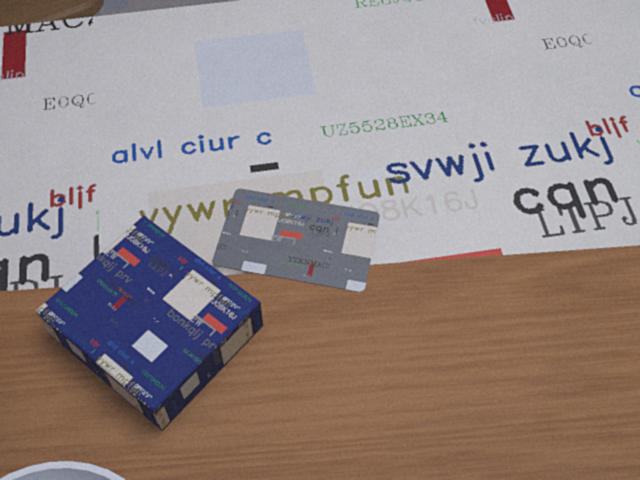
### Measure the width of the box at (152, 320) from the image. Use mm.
87

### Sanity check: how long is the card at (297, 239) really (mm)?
85

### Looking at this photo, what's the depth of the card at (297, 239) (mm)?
478

